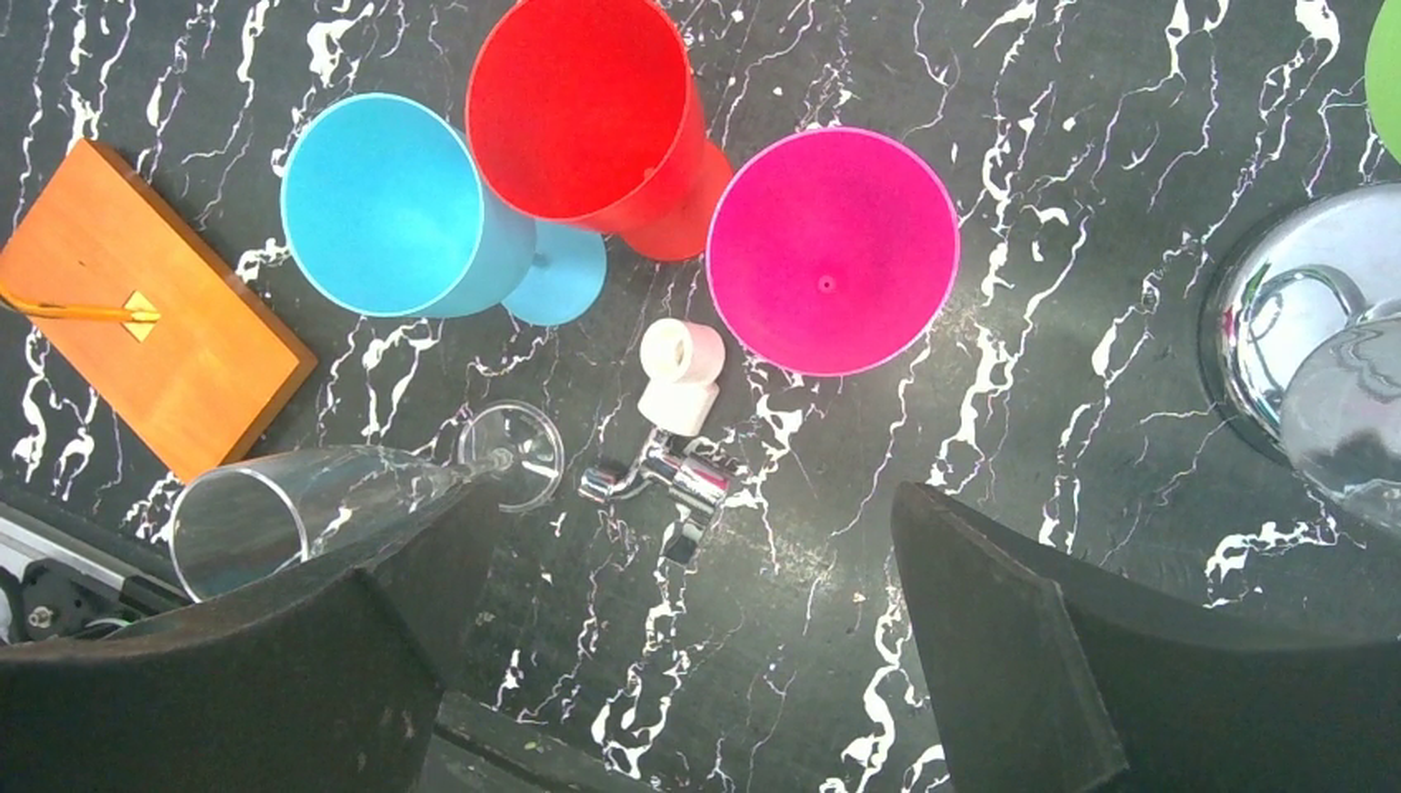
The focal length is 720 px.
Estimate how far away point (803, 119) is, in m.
0.398
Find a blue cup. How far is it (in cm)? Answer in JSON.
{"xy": [410, 246], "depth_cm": 32.7}
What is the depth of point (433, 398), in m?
0.448
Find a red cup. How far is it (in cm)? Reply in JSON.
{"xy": [600, 161], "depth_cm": 32.8}
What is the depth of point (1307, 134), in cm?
35.6
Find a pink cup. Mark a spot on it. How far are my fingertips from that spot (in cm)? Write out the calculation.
Where the fingertips would meet: at (692, 495), depth ≈ 14.9 cm
Pink cup: at (833, 227), depth ≈ 30.8 cm
Ahead = object depth - fingertip depth = 30.8 - 14.9 = 15.9 cm
Right of the fingertips ≈ 5.8 cm
Down from the fingertips ≈ -9.5 cm
Straight-line distance = sqrt(ahead^2 + right^2 + down^2) = sqrt(15.9^2 + 5.8^2 + (-9.5)^2) = 19.4 cm
